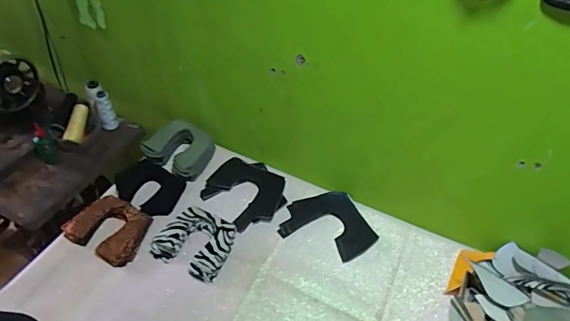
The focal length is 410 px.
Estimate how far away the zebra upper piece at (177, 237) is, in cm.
90.4
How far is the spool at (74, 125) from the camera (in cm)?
108.0
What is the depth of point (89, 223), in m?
0.899
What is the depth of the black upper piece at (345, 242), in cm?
96.0
